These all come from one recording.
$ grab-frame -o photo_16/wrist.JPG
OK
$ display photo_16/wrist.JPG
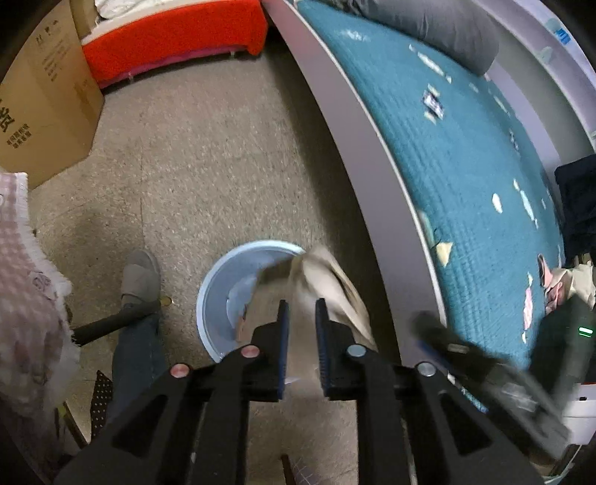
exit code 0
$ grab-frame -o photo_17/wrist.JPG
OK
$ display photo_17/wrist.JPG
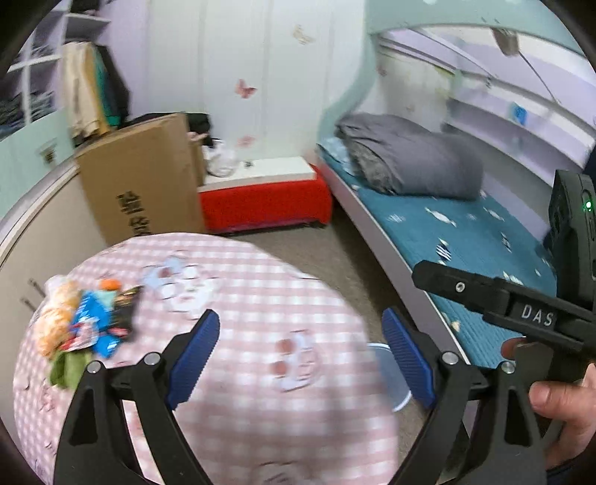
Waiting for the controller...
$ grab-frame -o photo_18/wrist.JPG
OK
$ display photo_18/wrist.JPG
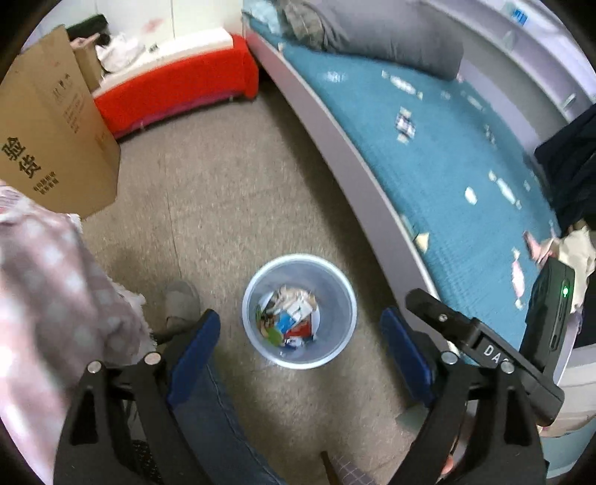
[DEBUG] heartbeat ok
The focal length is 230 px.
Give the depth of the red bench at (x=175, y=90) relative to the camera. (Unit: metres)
0.744

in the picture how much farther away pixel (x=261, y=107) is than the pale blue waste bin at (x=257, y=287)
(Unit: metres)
0.517

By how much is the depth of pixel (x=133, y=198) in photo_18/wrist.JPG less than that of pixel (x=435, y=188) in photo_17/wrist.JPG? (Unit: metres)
0.277

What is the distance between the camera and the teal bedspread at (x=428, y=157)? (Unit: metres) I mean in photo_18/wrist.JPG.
0.460

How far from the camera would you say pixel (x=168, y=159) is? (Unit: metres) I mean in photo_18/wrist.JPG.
0.853

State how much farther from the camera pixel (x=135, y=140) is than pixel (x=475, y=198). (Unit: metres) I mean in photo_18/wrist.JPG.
0.422

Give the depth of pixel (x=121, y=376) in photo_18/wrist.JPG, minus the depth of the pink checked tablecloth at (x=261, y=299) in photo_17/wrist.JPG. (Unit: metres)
-0.208

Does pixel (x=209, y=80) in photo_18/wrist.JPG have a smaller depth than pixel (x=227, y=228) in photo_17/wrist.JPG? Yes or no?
yes

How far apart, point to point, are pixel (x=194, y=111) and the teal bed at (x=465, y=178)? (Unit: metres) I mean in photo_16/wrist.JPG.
0.873

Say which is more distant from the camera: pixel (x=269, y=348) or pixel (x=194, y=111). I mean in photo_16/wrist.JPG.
pixel (x=194, y=111)

